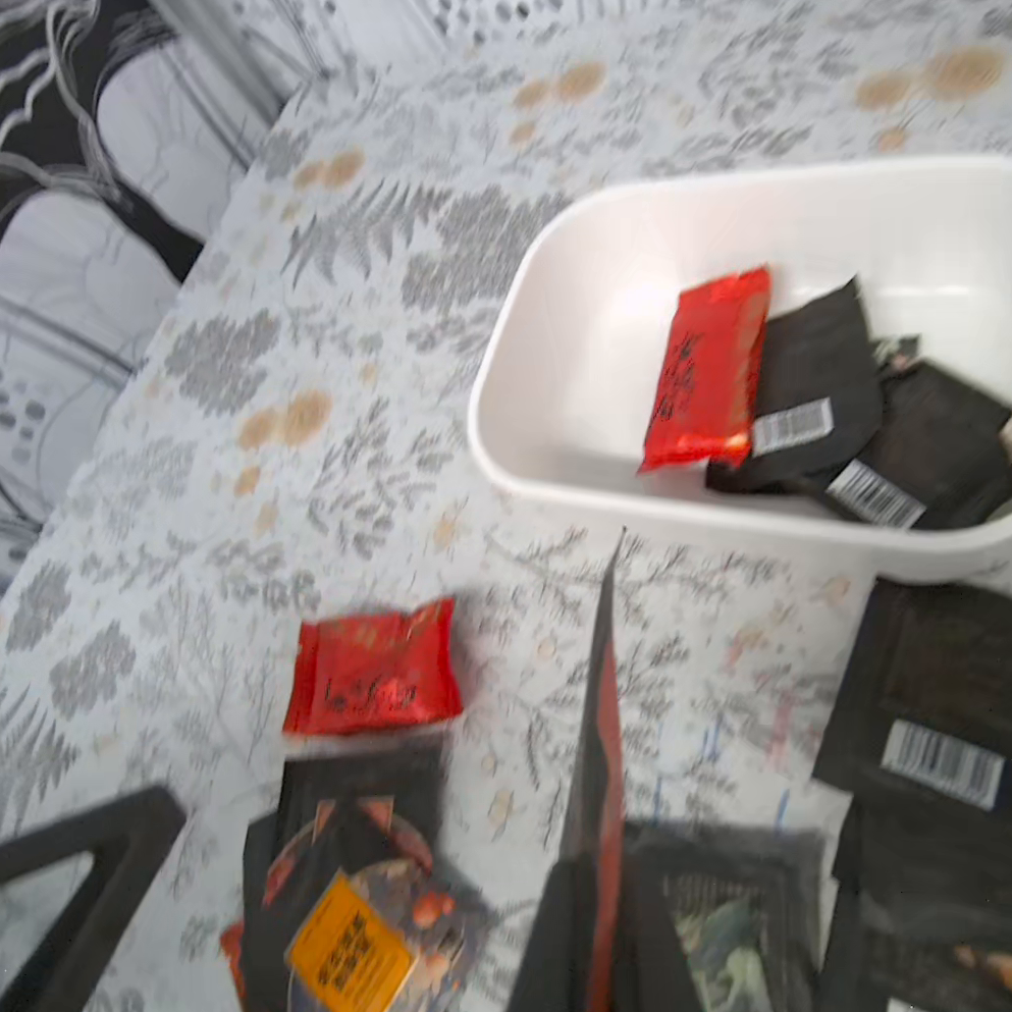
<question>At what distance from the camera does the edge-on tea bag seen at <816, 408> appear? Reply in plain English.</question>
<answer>Estimated at 12.0 in.</answer>
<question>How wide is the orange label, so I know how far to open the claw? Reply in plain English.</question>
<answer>Roughly 1.9 in.</answer>
